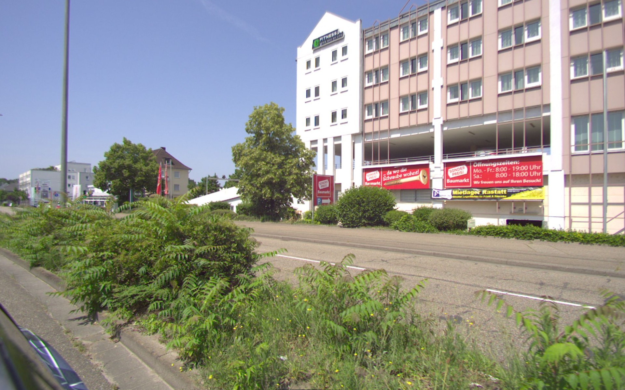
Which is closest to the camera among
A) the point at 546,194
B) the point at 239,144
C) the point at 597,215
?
the point at 597,215

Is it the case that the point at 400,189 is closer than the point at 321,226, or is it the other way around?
the point at 321,226

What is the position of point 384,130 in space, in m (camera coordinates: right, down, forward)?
(6.64, -5.36, 28.10)

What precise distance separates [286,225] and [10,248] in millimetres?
13537

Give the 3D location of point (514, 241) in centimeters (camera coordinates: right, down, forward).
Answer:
(766, 172, 1201)

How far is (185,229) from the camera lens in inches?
771

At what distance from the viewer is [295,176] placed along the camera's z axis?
2341cm

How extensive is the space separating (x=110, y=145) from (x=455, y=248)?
159 feet

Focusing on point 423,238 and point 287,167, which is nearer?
point 423,238

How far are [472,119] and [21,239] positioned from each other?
82.2 feet

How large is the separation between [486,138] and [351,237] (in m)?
21.2

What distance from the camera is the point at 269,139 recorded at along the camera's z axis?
25090 millimetres

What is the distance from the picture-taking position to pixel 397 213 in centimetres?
1705

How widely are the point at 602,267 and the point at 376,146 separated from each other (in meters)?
25.7

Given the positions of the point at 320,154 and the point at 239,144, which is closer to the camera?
the point at 239,144

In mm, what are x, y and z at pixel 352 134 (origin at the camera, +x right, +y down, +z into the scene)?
(4095, -5273, 29729)

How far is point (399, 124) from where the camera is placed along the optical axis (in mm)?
26644

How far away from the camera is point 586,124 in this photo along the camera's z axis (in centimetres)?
1910

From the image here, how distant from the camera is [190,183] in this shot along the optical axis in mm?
59848

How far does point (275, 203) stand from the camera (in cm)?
2549

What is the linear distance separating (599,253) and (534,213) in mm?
12716

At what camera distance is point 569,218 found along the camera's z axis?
771 inches

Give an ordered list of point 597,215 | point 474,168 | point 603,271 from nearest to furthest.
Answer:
point 603,271
point 597,215
point 474,168
